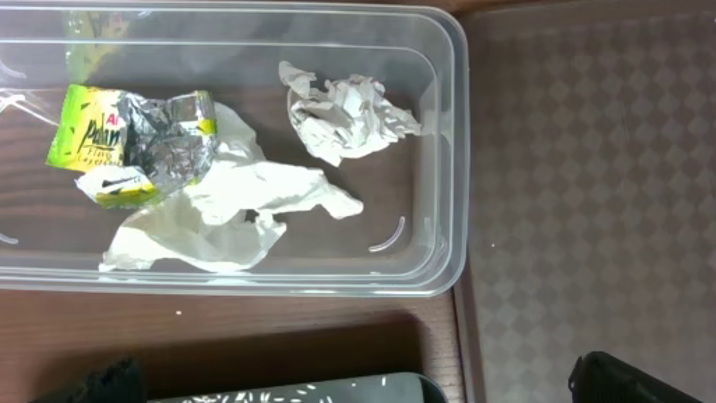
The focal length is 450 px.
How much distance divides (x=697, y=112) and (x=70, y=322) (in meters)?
0.441

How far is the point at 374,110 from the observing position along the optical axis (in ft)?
0.859

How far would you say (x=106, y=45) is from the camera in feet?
0.811

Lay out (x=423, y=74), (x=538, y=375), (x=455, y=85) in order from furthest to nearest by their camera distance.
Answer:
1. (x=538, y=375)
2. (x=423, y=74)
3. (x=455, y=85)

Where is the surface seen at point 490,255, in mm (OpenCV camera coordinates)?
(87, 36, 296)

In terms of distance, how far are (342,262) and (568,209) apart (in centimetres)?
15.3

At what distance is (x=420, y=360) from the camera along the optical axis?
293mm

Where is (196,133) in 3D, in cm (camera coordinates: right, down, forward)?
(-8.9, -3.7, 24.9)

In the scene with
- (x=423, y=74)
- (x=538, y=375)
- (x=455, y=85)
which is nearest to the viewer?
(x=455, y=85)

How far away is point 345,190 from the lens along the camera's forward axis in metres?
0.301

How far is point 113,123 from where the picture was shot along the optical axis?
275mm

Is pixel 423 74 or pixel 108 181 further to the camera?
pixel 423 74

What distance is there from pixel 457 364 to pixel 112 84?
29.6 cm

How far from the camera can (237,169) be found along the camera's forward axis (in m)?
0.252

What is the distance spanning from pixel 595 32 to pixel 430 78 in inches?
5.69

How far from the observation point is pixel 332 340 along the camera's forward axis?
294 mm

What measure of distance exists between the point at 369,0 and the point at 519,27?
0.338 ft

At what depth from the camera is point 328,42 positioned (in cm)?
23.7

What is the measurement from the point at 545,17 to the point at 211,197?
0.807ft

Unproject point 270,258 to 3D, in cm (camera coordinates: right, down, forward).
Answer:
(-5.8, 3.8, 30.0)

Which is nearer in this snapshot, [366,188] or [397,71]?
[397,71]

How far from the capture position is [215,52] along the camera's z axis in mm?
251
